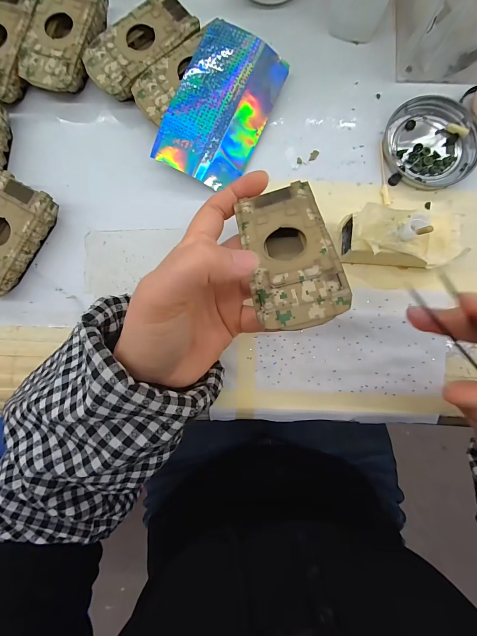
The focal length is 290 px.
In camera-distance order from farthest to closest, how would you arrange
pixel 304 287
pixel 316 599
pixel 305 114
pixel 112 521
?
pixel 305 114 → pixel 112 521 → pixel 316 599 → pixel 304 287

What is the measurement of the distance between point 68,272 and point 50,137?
125 millimetres

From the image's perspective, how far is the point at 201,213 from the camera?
19.0cm

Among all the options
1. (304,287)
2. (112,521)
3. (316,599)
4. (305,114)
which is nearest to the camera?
(304,287)

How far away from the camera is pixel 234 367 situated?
23.7 cm

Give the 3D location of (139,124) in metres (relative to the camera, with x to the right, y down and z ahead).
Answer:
(-0.089, -0.175, 0.261)

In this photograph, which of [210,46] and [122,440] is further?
[210,46]

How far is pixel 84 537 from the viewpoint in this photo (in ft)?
0.705

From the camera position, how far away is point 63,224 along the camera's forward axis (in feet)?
0.831

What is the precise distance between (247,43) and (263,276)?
0.214m

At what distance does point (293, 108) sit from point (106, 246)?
0.205m

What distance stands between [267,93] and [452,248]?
19.6cm

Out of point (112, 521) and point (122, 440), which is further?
point (112, 521)

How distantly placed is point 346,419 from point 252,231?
6.70 inches

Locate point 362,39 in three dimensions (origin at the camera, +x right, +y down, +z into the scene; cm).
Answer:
(11.2, -25.1, 26.1)

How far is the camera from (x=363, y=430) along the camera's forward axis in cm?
39.8

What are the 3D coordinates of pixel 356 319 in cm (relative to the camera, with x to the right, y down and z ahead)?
(9.8, 0.1, 24.0)

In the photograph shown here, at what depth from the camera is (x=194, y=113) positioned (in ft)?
0.776

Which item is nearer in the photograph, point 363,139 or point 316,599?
point 316,599

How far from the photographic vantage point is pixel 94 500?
0.203 m

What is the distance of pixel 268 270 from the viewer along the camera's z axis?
0.533 feet

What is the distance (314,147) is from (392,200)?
8.2cm

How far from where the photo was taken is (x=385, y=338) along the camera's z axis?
0.240 metres
